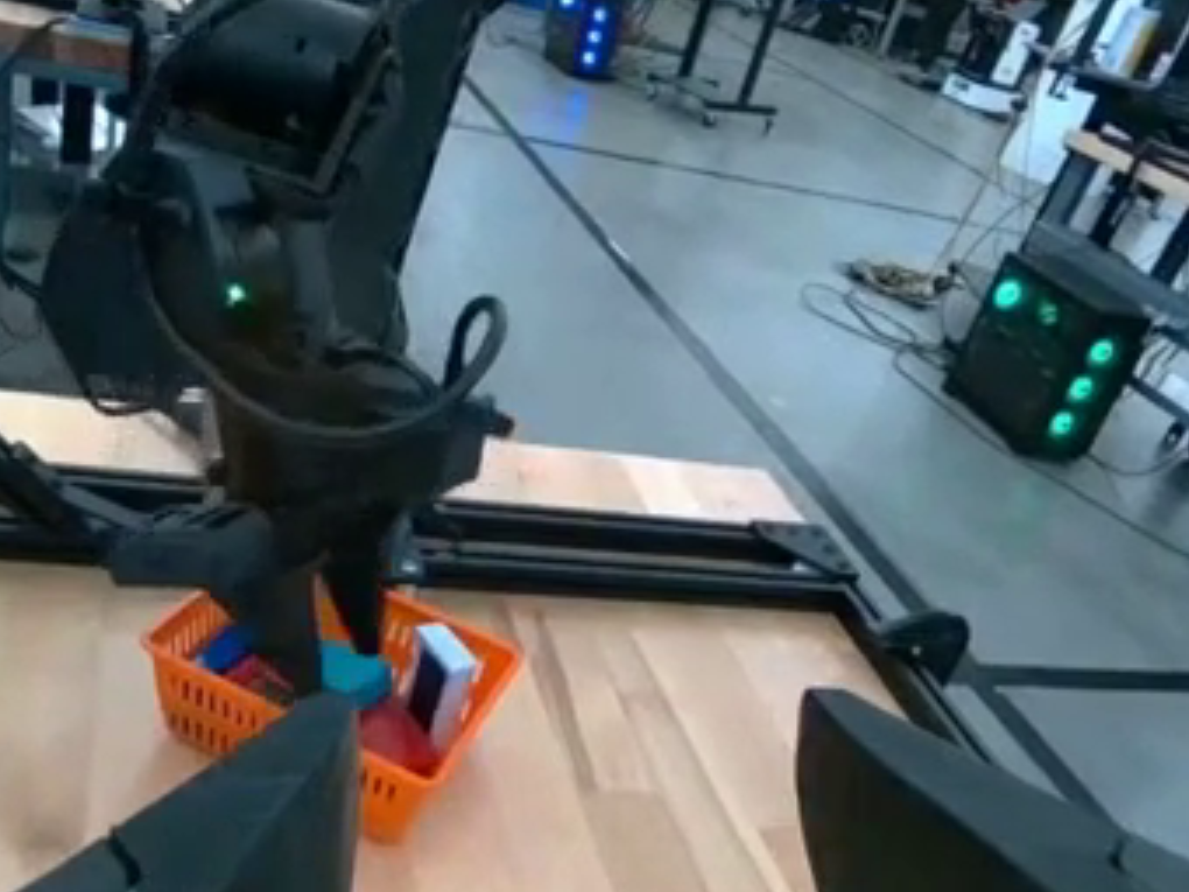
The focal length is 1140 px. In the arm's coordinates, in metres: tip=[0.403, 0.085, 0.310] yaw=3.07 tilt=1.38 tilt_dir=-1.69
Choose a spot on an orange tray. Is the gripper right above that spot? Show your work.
Orange tray: pixel (215, 711)
Where the gripper would land: below the image
Offset right in the image ≈ -0.074 m
Offset up in the image ≈ 0.313 m
Image right, in the arm's axes = (cos(yaw), sin(yaw)) = (cos(3.07), sin(3.07)) = (-0.997, 0.072)
Image up, in the arm's axes = (-sin(yaw), cos(yaw)) = (-0.072, -0.997)
Move = offset right * image right + offset up * image up = -0.074 * (-0.997, 0.072) + 0.313 * (-0.072, -0.997) = (0.051, -0.317) m
Target = tip + move = (0.403, 0.085) + (0.051, -0.317) = (0.454, -0.232) m
Length of the move = sqrt(0.051^2 + (-0.317)^2) = 0.321 m
Lined up (within 0.02 m)? 0.321 >= 0.02, so no
